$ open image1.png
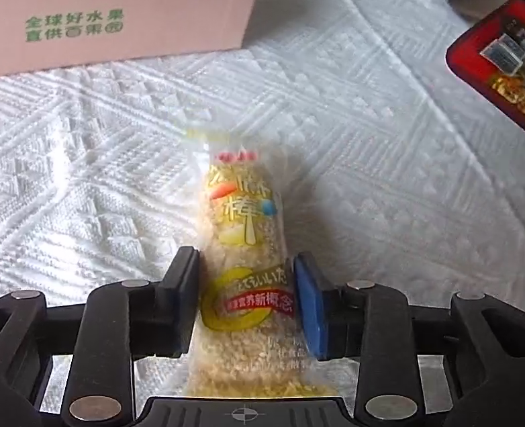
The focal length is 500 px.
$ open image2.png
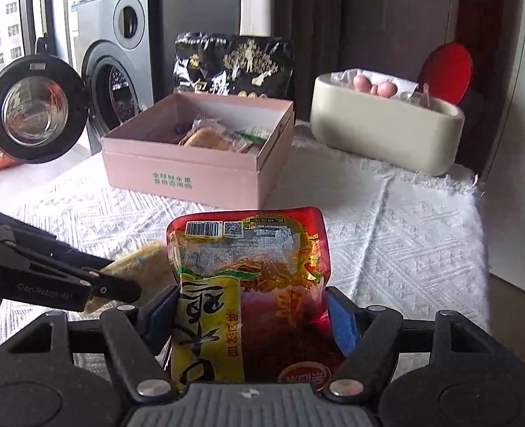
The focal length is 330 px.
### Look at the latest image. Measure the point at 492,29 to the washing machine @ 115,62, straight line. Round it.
About 1.37 m.

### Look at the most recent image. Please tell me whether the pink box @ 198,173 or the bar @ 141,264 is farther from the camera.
The pink box.

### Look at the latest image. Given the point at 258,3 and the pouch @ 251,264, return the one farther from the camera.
The point at 258,3.

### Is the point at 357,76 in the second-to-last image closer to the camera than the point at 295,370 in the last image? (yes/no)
No.

